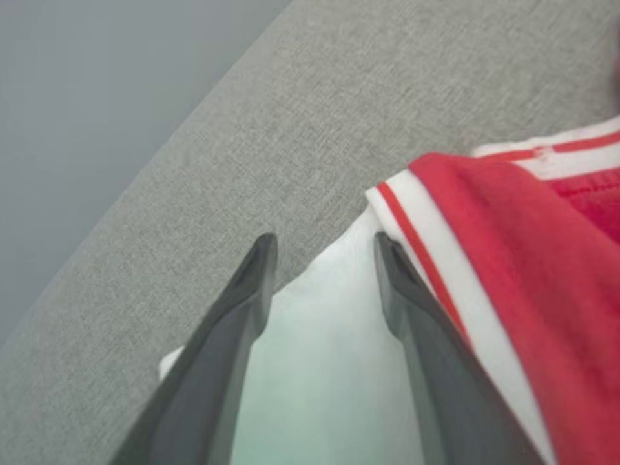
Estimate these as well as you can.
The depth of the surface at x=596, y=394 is 67 millimeters.
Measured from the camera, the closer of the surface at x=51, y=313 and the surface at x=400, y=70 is the surface at x=400, y=70.
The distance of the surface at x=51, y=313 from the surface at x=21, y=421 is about 49 millimeters.
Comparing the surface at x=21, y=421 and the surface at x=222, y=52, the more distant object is the surface at x=222, y=52.
